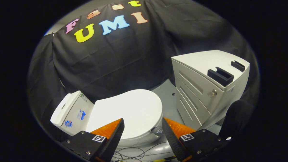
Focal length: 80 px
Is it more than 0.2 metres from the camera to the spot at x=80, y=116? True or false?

True

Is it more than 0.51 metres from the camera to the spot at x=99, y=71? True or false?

True

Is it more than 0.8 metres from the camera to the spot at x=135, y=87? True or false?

True

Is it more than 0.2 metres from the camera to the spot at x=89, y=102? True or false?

True

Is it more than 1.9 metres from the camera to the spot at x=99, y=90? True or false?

False

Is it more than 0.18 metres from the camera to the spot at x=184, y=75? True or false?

True

